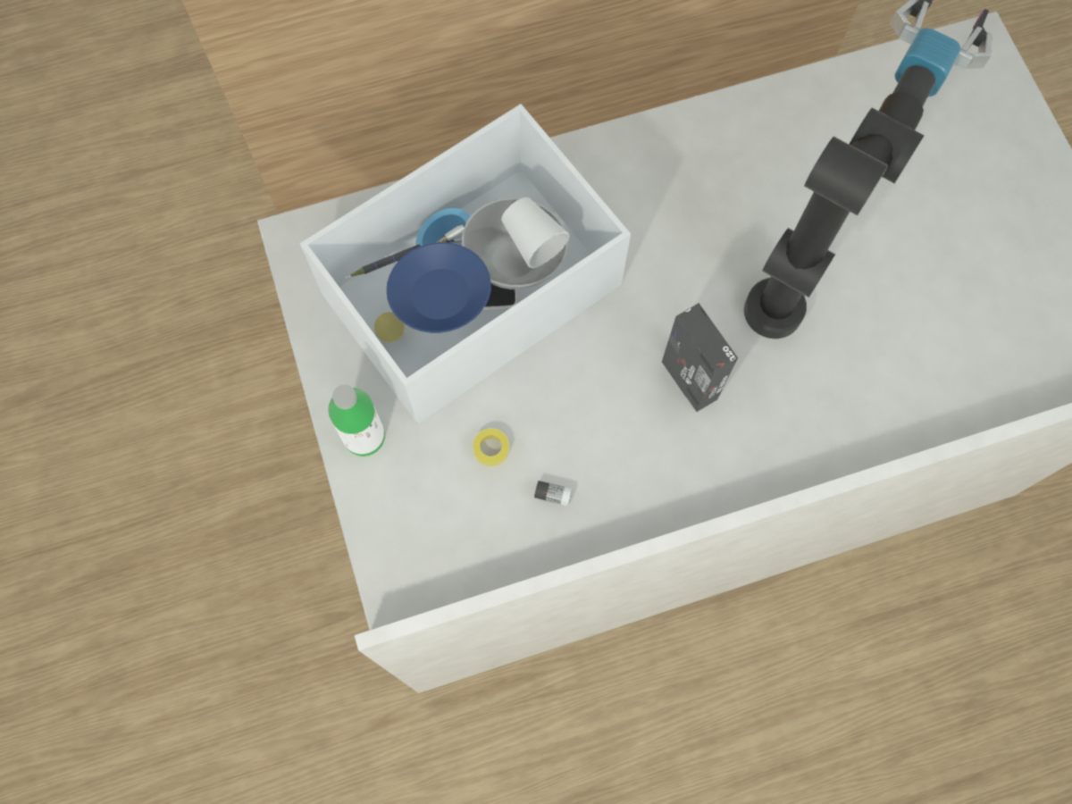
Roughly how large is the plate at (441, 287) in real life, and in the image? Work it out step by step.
Physical size ≈ 14.5 cm
Opposite edges: (387, 287), (489, 287)
Apparent size = 489 - 387 = 102 px
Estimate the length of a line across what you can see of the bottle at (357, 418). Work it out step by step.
Physical size ≈ 5.7 cm
Opposite edges: (336, 429), (374, 410)
Apparent size = sqrt((374 - 336)^2 + (429 - 410)^2) = 42 px
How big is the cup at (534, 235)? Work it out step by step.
Physical size ≈ 10.0 cm
Opposite edges: (507, 208), (555, 256)
Apparent size = sqrt((555 - 507)^2 + (256 - 208)^2) = 68 px
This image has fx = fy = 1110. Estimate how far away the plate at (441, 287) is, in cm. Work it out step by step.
Depth = focal length * physical size / apparent size = 1110 * 14.5 / 102 = 157.8 cm
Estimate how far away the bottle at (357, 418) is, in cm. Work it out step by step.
Depth = focal length * physical size / apparent size = 1110 * 5.7 / 42 = 150.6 cm
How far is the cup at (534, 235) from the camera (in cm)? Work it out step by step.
Depth = focal length * physical size / apparent size = 1110 * 10.0 / 68 = 163.2 cm
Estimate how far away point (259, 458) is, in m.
2.347
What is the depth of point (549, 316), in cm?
161.9
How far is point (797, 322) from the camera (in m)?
1.654
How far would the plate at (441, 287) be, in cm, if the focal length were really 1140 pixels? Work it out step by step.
Depth = focal length * physical size / apparent size = 1140 * 14.5 / 102 = 162.1 cm
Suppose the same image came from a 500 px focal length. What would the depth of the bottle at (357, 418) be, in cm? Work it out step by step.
Depth = focal length * physical size / apparent size = 500 * 5.7 / 42 = 67.9 cm
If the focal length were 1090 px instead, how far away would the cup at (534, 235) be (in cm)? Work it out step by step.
Depth = focal length * physical size / apparent size = 1090 * 10.0 / 68 = 160.3 cm
